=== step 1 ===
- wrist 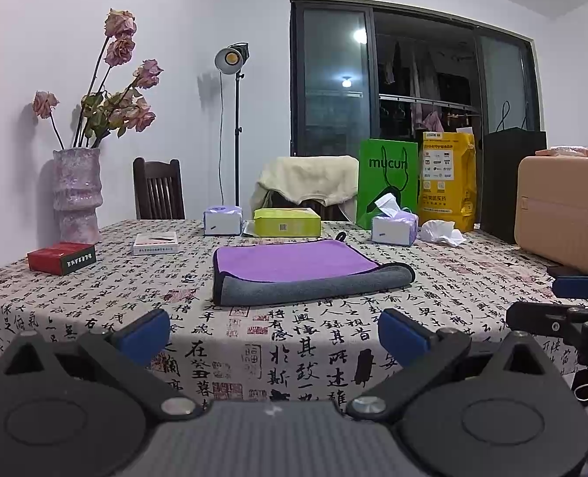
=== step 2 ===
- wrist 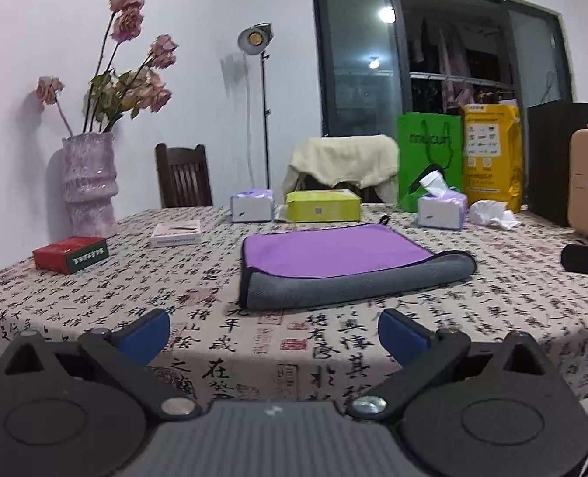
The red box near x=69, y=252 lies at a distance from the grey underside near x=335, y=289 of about 403 mm.
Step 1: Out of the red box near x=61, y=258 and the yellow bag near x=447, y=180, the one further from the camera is the yellow bag.
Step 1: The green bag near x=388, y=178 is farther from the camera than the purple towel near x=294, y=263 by 347 mm.
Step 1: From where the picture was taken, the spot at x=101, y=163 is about 899 mm away.
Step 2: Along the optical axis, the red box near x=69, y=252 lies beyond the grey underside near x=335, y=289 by 83 mm.
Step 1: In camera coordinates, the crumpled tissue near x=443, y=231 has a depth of 763 mm.
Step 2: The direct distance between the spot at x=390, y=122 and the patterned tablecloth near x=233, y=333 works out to 2297 mm.
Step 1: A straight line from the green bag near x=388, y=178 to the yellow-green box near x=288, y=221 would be 340 mm long.
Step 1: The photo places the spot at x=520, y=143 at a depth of 691 mm.
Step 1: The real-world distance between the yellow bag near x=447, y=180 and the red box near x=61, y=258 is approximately 1001 mm.
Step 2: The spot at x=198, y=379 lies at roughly 256 mm from the camera.
